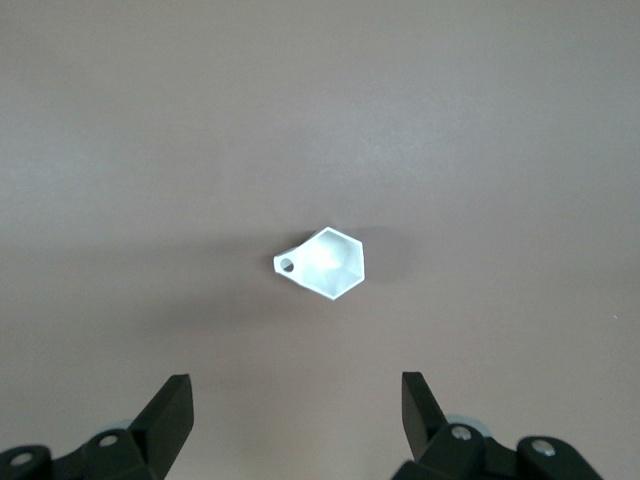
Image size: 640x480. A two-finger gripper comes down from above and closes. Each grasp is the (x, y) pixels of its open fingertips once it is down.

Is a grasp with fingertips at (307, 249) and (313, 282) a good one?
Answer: No

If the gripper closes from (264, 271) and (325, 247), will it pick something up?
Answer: Yes

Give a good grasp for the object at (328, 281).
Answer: [[305, 235], [315, 294]]

